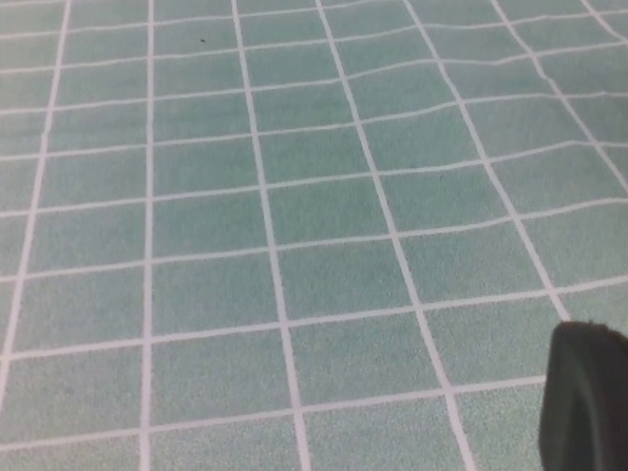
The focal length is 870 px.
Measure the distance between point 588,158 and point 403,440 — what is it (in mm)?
166

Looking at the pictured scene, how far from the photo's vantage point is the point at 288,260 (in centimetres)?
33.1

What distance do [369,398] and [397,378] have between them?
0.013 meters

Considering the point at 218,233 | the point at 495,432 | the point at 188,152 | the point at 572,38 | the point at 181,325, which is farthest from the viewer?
the point at 572,38

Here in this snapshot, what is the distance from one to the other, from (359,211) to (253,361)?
0.087 m

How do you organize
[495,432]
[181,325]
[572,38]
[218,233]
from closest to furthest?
[495,432], [181,325], [218,233], [572,38]

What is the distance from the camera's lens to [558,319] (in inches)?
11.96

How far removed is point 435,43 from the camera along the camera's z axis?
1.480 feet

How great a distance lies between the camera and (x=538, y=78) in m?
0.422

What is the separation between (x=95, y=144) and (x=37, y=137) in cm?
2.9

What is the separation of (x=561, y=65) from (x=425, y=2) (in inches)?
3.69

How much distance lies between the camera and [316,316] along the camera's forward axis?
30.8 centimetres

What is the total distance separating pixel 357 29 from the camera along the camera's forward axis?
1.531 ft

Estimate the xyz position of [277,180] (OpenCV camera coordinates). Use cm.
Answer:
(-1.6, -2.4, 36.9)

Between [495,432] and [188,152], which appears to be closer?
[495,432]

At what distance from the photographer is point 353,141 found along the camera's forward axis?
1.276 ft

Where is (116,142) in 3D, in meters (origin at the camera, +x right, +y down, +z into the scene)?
(-0.090, -0.042, 0.394)

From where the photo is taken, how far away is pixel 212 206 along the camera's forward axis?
35.7cm

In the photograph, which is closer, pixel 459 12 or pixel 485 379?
pixel 485 379

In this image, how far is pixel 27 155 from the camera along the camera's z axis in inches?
15.26

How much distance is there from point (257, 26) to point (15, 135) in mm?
148

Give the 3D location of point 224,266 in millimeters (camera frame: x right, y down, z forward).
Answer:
(-34, 12, 329)
